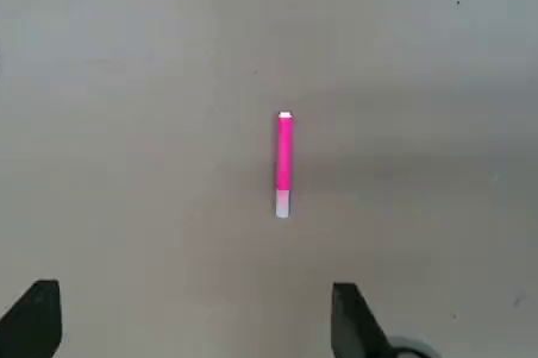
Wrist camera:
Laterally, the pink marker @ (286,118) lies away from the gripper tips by 77 millimetres to the right.
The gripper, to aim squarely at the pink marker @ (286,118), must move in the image up.
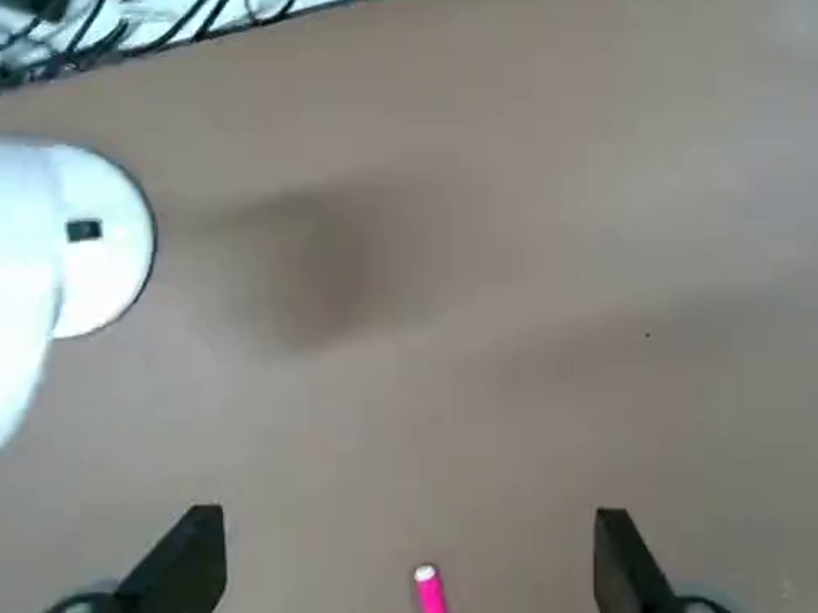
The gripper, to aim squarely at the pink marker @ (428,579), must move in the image down.
